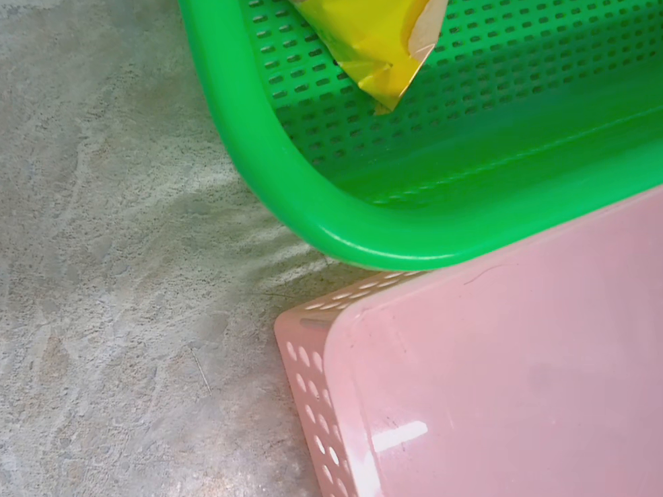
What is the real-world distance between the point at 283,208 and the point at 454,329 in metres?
0.169

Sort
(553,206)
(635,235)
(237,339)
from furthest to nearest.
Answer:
(635,235) → (237,339) → (553,206)

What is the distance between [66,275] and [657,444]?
37.6 cm

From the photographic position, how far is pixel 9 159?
0.170m

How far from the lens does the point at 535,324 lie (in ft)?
0.968

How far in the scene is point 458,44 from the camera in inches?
10.83

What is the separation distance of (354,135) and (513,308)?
5.22 inches

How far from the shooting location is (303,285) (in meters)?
0.230

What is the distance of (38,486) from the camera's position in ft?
0.540

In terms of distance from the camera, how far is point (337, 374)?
0.484ft

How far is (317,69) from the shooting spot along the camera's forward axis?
238mm

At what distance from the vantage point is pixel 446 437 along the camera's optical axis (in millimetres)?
263

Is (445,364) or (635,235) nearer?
(445,364)

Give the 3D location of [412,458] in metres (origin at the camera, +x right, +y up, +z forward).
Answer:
(0.042, -0.108, 0.252)

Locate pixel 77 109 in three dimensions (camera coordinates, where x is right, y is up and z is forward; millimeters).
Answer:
(-110, 57, 184)

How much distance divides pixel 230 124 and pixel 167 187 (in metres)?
0.092

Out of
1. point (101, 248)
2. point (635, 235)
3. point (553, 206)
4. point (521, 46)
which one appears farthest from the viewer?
point (635, 235)

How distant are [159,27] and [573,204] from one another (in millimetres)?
175

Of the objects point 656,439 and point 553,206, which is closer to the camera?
point 553,206

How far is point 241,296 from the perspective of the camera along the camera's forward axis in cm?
21.4

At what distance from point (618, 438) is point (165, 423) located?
287 mm

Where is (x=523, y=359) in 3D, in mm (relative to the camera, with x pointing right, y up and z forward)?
(107, -63, 290)

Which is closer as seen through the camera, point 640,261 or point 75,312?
point 75,312
